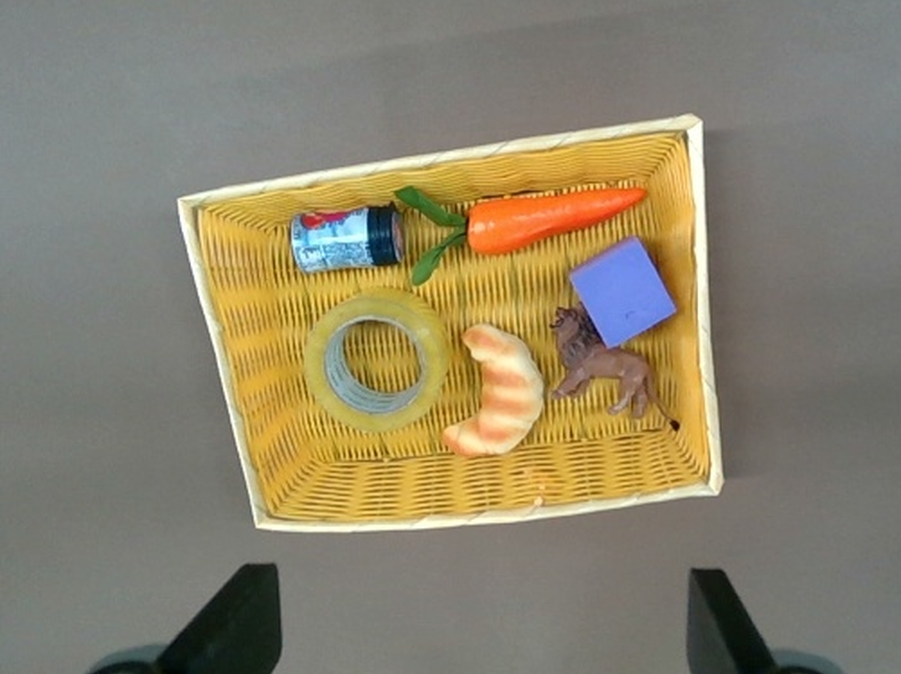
How far should you strafe to line up with the tape?
Answer:
Close to 11.9 cm left.
Estimate the distance from the fingertips to the croissant.
Answer:
40.4 cm from the fingertips.
How far forward, along the gripper's axis, is the tape from the tips of the jaws?
Answer:
40.9 cm forward.
